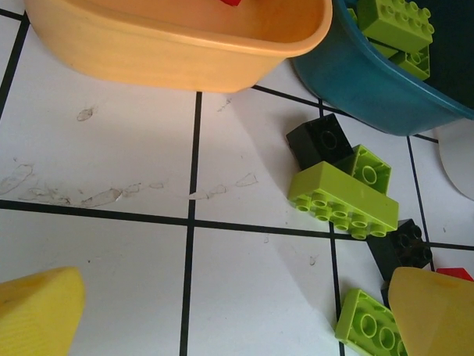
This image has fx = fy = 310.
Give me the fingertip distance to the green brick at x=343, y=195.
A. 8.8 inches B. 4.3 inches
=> B
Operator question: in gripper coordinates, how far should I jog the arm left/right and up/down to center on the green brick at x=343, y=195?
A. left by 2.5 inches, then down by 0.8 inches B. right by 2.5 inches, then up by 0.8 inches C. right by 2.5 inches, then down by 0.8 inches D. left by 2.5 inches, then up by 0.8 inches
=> C
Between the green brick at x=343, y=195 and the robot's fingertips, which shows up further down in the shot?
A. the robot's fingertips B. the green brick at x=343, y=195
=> A
